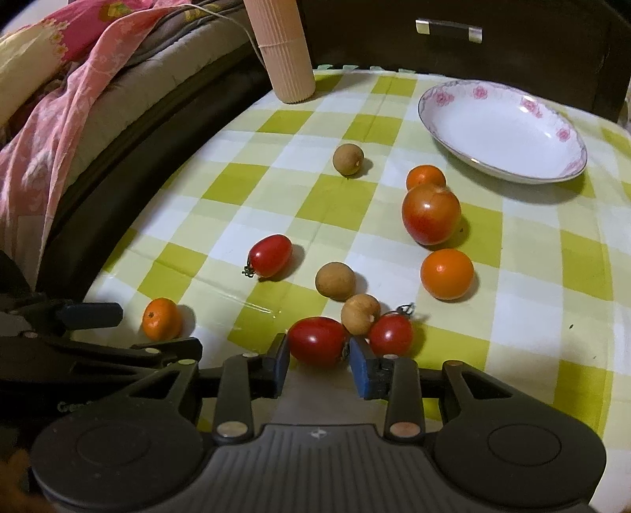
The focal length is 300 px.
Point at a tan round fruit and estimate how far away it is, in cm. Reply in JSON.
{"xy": [334, 278], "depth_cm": 18.4}
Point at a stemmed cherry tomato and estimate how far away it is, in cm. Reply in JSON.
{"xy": [270, 253], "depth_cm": 20.1}
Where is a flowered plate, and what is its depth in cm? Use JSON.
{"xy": [498, 129], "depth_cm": 24.5}
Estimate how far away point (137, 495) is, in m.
0.032
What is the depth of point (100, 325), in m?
0.170
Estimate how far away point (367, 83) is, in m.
0.344
